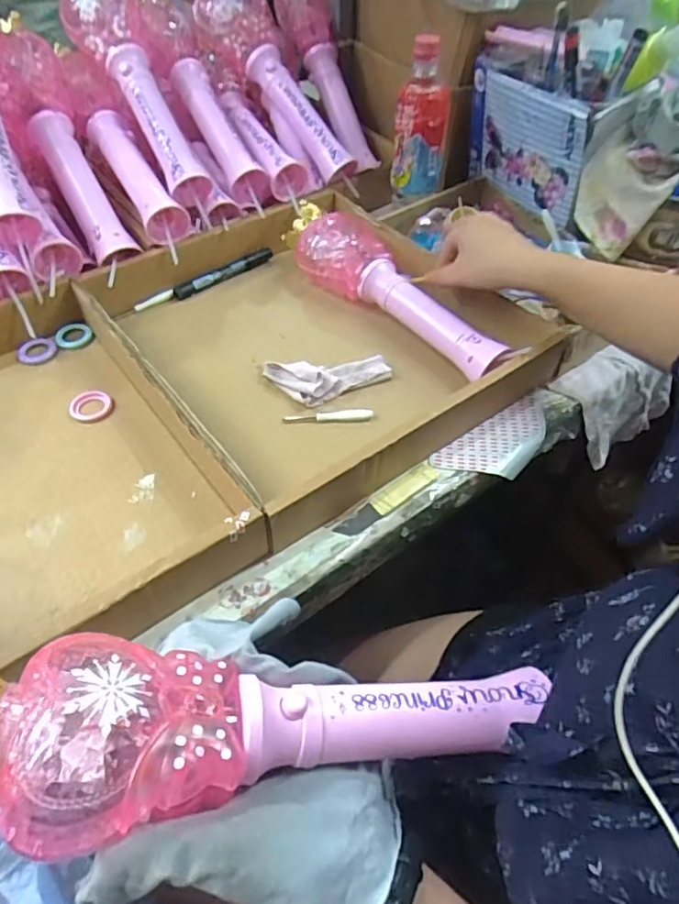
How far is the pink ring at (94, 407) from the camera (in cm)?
54.5
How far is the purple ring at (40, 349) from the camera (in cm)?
59.7
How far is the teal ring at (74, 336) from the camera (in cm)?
61.1
